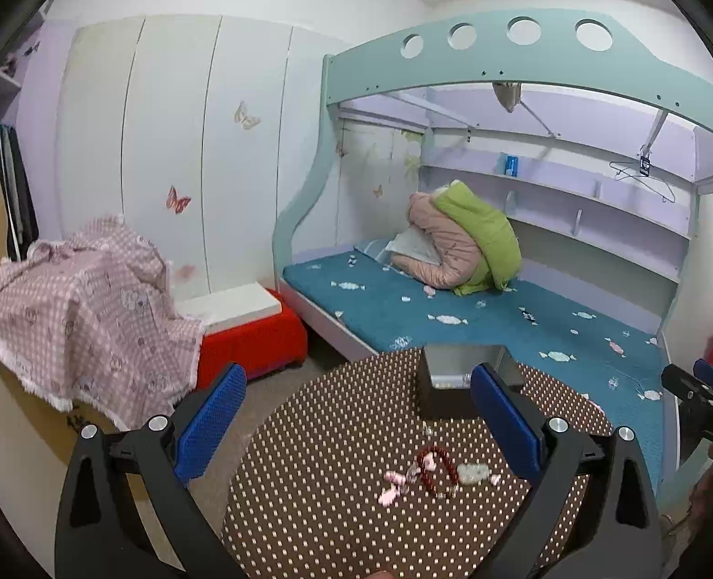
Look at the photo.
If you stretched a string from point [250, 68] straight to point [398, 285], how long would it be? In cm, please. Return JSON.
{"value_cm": 136.0}
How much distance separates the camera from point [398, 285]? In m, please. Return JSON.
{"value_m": 1.430}
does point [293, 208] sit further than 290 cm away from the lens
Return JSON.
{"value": false}
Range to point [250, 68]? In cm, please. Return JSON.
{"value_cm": 97.8}
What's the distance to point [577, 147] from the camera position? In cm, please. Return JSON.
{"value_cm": 108.8}
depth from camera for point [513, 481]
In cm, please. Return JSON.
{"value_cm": 24.7}
